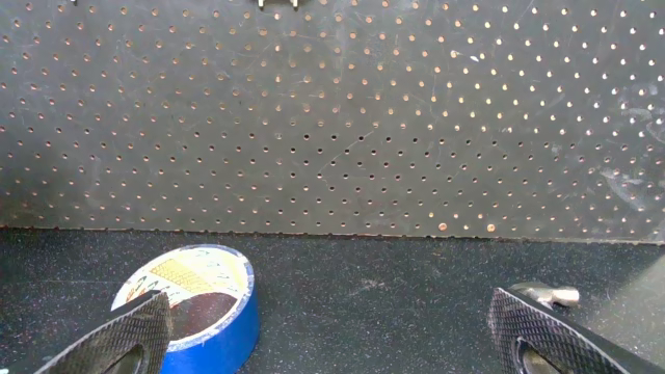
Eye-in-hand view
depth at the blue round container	0.268 m.
